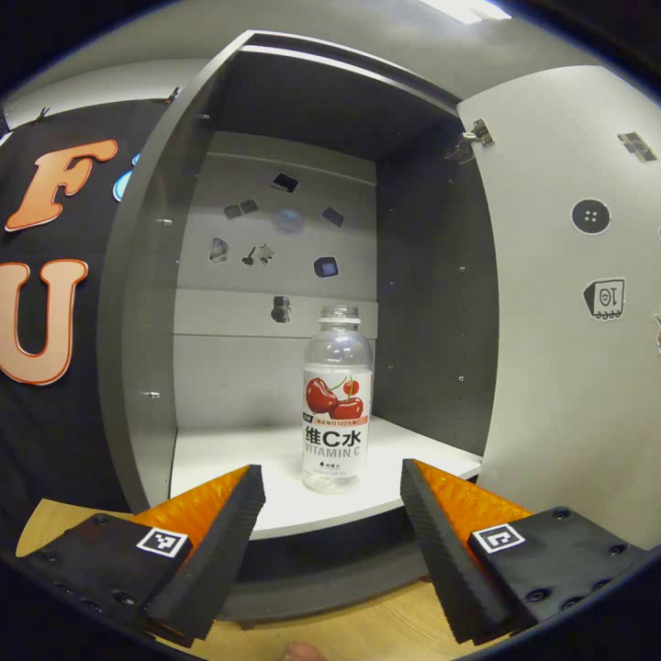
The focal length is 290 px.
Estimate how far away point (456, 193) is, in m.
0.36
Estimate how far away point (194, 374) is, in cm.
43.8
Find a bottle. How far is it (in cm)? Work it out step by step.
Pixel: (340, 373)
Edge pixels: (303, 398), (370, 400)
Apparent size = sqrt((370 - 303)**2 + (400 - 398)**2) = 67 px
True size ~ 6.0 cm
Distance = focal length * true size / apparent size = 290 * 6.0 / 67 = 26.0 cm
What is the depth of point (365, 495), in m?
0.26
